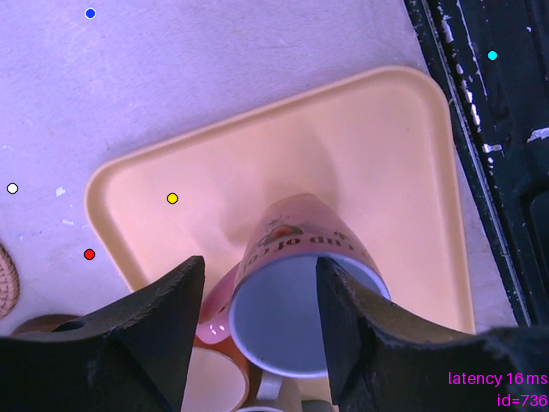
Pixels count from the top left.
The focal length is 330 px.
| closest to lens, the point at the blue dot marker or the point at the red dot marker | point at the blue dot marker |
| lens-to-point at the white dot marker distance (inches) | 8.3 |
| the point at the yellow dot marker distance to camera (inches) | 8.3 |
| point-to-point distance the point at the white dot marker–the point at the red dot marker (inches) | 2.4 |
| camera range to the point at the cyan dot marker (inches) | 7.1 |
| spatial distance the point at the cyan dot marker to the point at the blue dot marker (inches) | 8.5 |
